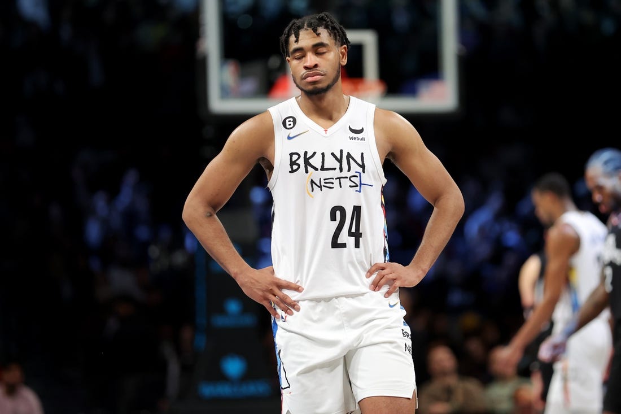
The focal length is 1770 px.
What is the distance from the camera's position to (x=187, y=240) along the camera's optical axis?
1219 inches

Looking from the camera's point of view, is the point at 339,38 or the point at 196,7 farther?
the point at 196,7

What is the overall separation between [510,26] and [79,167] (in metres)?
8.56

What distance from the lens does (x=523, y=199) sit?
35.0m

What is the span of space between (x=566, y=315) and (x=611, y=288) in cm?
250

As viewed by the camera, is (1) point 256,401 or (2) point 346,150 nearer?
(2) point 346,150

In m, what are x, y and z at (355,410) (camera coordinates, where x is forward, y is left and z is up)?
(7.52, -0.19, -0.86)

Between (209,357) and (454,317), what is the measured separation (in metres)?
11.4

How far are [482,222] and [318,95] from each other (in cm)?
2713

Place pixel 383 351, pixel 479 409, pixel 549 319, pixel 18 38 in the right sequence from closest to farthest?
pixel 383 351, pixel 549 319, pixel 479 409, pixel 18 38

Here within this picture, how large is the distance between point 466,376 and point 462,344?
1.44 m

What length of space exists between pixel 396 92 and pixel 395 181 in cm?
1617

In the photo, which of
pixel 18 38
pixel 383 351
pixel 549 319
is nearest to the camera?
pixel 383 351

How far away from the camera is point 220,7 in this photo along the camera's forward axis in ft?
59.9

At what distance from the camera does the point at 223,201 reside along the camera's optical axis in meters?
7.92

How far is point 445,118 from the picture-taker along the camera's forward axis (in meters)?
18.3

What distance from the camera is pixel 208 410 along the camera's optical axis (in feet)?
61.0

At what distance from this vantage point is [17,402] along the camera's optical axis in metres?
18.6

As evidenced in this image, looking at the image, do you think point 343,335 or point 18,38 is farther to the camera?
point 18,38

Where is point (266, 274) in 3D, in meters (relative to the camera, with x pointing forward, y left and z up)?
(7.68, 0.19, -0.29)

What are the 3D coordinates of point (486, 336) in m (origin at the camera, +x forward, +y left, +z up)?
(24.56, -2.45, -1.81)

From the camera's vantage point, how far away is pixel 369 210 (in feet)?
25.2

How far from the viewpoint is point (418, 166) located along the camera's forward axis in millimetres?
7941
